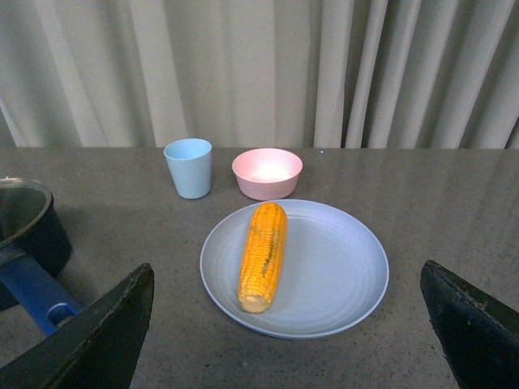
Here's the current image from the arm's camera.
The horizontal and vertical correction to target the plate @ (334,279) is eighty-two millimetres to the right and two hundred thirteen millimetres down.
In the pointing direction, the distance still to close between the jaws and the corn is two hundred thirteen millimetres.
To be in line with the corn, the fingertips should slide four millimetres to the left.
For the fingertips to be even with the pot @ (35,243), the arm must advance two hundred eighteen millimetres.
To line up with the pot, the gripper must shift left.
